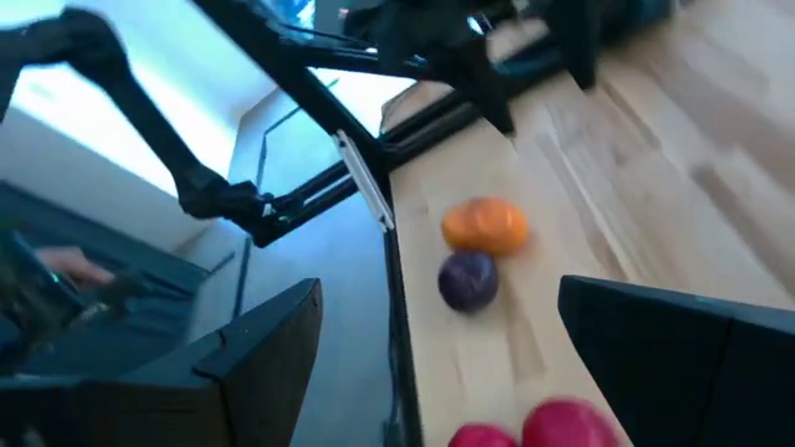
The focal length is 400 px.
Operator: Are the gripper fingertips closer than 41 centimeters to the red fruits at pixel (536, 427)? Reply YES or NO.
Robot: YES.
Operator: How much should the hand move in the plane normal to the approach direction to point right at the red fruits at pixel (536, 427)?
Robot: 8.4 centimeters to the right, 18.1 centimeters down.
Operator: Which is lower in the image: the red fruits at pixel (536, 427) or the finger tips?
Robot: The red fruits at pixel (536, 427).
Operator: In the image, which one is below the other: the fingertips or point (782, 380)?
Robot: Point (782, 380).
